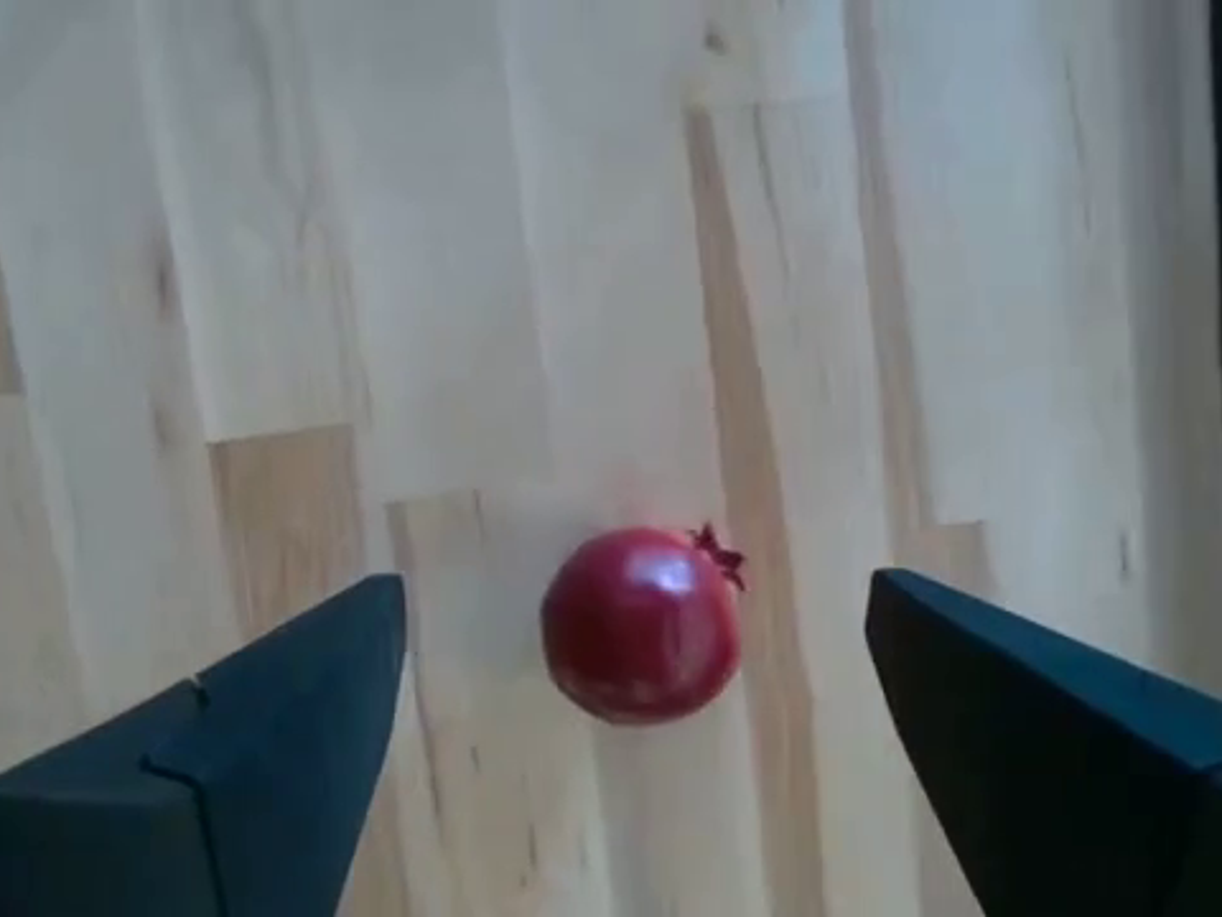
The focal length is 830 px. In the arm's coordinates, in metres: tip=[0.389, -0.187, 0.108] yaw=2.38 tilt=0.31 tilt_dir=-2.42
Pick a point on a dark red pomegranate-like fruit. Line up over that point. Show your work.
Dark red pomegranate-like fruit: pixel (640, 615)
Going straight down, the gripper lands at: (602, 508)
Gap right in the image ≈ 0.007 m
Gap up in the image ≈ -0.021 m
Image right, in the arm's axes = (cos(yaw), sin(yaw)) = (cos(2.38), sin(2.38)) = (-0.724, 0.690)
Image up, in the arm's axes = (-sin(yaw), cos(yaw)) = (-0.690, -0.724)
Move = gap right × image right + gap up × image up = 0.007 × (-0.724, 0.690) + (-0.021) × (-0.690, -0.724) = (0.009, 0.020) m
New position = tip + move = (0.389, -0.187) + (0.009, 0.020) = (0.398, -0.167) m
Length of the move = √(0.009² + 0.020²) = 0.022 m
Already lined up (within 0.02 m)? 0.022 ≥ 0.02, so no
